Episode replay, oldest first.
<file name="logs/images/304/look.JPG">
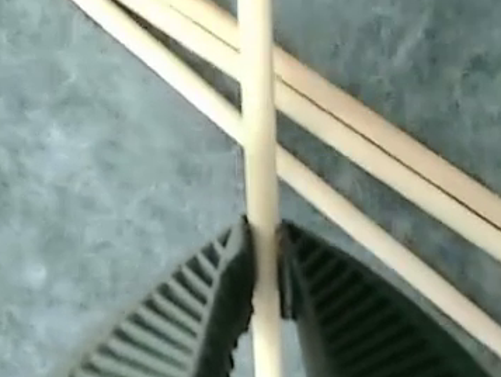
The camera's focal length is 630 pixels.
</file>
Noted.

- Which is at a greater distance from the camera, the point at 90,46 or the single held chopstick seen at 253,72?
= point at 90,46
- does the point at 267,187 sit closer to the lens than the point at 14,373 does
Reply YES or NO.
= YES
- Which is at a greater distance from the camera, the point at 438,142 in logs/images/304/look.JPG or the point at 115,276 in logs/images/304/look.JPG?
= point at 115,276 in logs/images/304/look.JPG
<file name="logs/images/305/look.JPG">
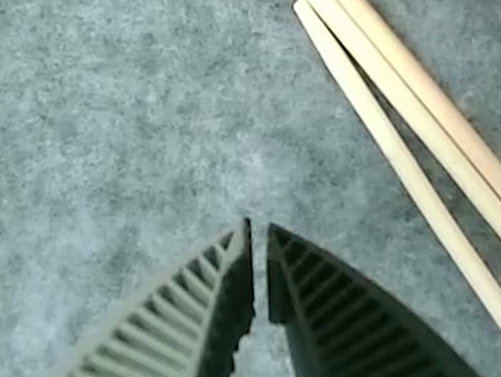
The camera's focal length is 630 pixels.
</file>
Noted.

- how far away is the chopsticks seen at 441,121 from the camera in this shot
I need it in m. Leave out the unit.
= 0.148
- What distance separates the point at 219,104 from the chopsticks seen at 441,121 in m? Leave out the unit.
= 0.055
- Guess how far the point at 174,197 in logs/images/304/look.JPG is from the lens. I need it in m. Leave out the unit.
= 0.153
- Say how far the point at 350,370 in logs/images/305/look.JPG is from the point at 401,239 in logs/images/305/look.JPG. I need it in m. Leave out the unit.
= 0.068
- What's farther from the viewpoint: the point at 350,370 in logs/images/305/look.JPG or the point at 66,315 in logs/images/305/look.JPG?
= point at 66,315 in logs/images/305/look.JPG
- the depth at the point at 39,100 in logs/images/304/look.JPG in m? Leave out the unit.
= 0.157
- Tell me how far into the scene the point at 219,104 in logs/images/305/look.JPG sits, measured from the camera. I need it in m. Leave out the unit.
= 0.159
